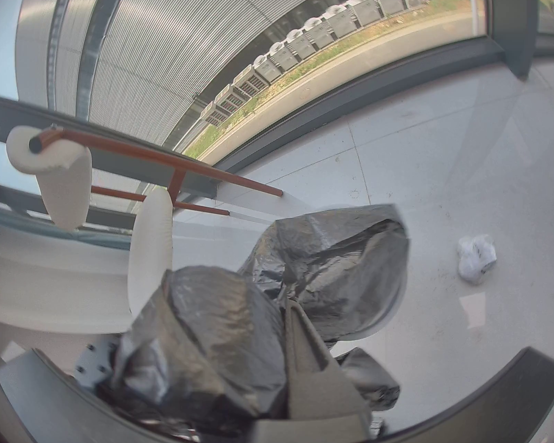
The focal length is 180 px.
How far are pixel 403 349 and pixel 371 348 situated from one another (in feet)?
0.294

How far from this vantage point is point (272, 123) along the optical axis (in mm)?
697

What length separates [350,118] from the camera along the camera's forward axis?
532mm

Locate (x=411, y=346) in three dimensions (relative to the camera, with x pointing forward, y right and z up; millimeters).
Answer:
(339, 346, -330)

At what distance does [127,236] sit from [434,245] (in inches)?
125.11

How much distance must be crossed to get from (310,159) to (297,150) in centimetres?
7.9

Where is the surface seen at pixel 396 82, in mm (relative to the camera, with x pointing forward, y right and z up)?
(388, 365, 423)

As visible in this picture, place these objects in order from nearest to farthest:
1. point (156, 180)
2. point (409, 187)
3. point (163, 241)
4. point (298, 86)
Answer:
1. point (163, 241)
2. point (409, 187)
3. point (298, 86)
4. point (156, 180)

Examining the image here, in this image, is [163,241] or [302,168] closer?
[163,241]

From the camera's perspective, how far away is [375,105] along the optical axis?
474 mm

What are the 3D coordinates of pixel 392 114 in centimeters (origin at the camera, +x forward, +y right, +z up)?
(43.9, 36.0, 33.0)

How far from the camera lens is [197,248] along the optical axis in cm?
107.0

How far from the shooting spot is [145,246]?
1.089ft

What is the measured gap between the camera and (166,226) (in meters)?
0.328

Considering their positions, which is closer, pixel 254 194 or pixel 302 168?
pixel 302 168

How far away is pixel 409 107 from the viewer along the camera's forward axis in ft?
1.319

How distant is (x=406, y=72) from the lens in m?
0.363

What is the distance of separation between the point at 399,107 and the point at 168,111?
33.89 inches

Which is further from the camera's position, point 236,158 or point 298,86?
point 236,158

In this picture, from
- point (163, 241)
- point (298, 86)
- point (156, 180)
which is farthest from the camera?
point (156, 180)

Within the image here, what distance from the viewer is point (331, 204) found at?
0.558 metres

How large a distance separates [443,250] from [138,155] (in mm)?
749

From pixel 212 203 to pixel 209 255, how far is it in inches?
11.90
